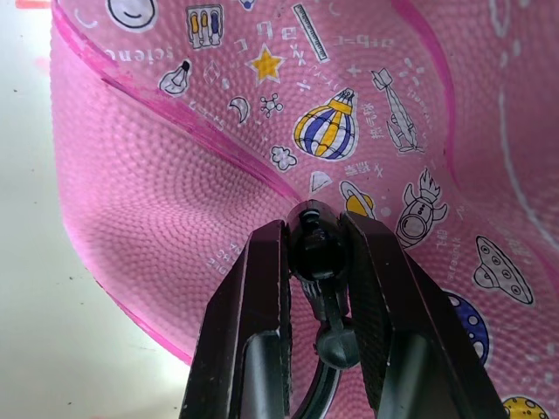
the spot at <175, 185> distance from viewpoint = 0.094 metres
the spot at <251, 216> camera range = 0.111 metres
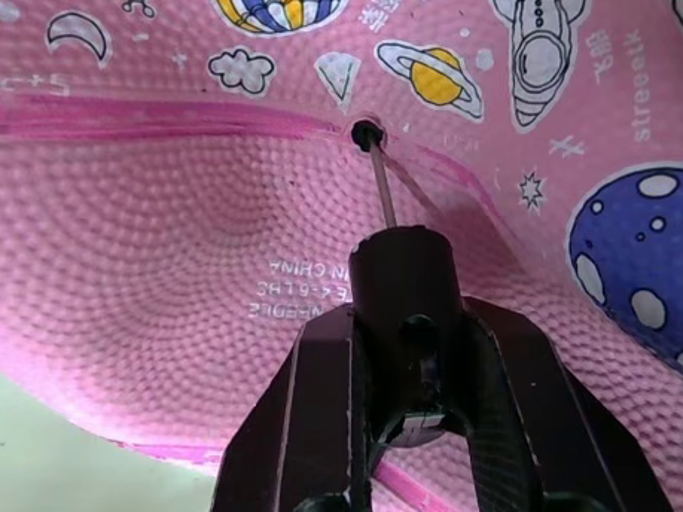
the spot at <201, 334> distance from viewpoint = 0.105 metres
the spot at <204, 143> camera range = 0.105 metres
